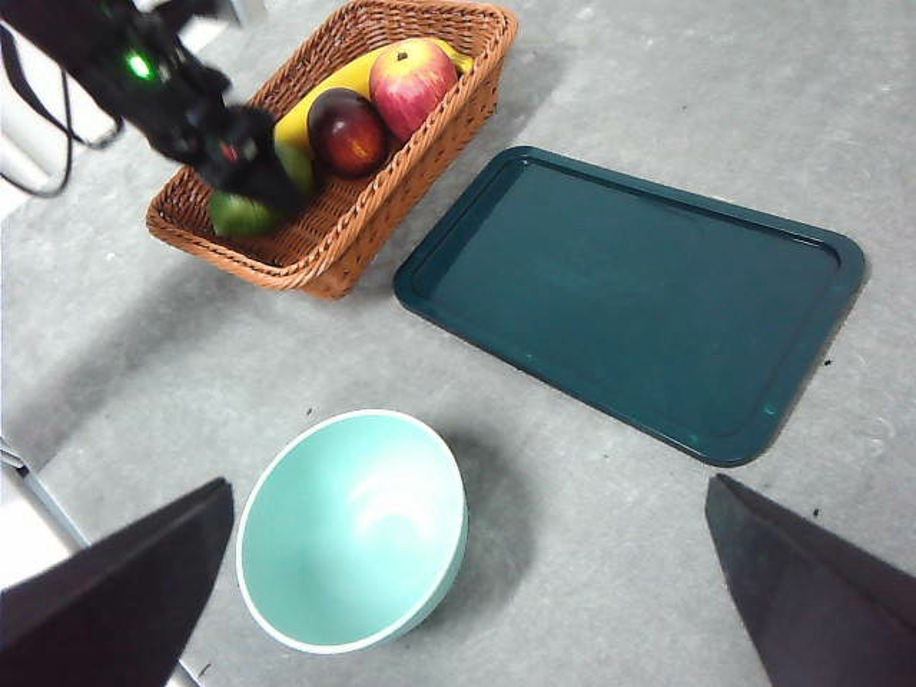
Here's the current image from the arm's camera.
Is the breadth of the red-orange fruit at pixel (411,83) smaller than 5cm? nope
Which one is deeper in the image, the red-orange fruit at pixel (411,83) or the teal bowl at pixel (355,530)? the red-orange fruit
How far off is the basket at pixel (375,208) from whoever took this picture? about 44cm
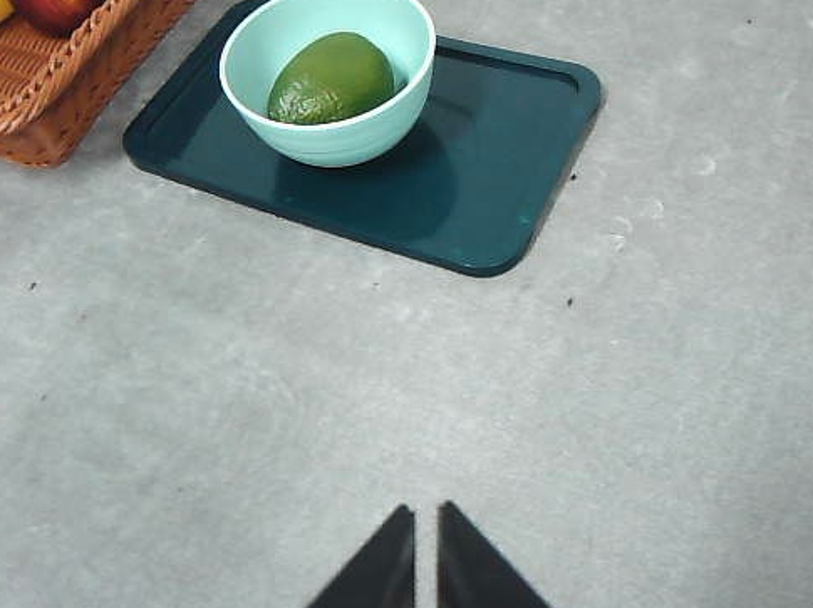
Is the breadth of the avocado at pixel (329,81) smaller than 10cm? yep
How far off is the dark glossy tray at pixel (518,168) from whoever took this picture? about 43cm
